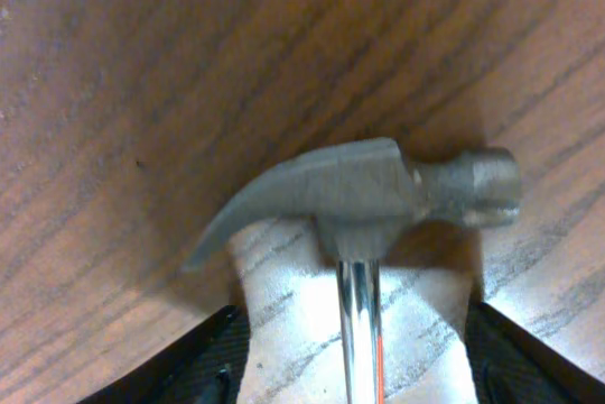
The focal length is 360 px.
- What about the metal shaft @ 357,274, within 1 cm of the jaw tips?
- no
